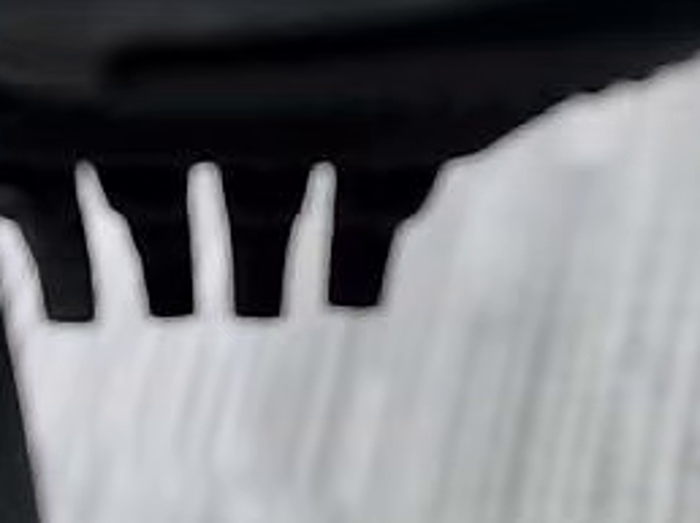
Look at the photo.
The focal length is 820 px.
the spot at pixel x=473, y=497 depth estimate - 60.7 cm.
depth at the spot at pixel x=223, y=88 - 6.4 cm.
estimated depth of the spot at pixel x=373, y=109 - 6.9 cm.
